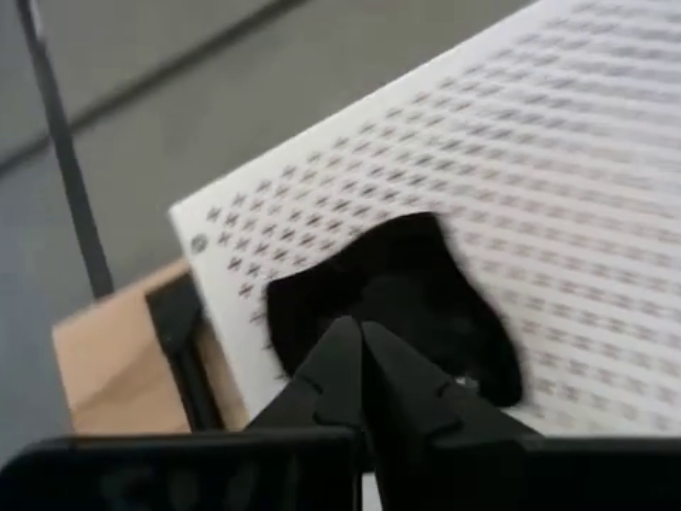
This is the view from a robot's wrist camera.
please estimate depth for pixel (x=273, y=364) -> 22.4 centimeters
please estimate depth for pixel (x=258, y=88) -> 144.2 centimeters
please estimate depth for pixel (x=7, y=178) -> 157.3 centimeters
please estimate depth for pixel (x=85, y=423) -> 39.9 centimeters
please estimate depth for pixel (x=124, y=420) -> 39.1 centimeters
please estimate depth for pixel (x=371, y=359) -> 8.6 centimeters
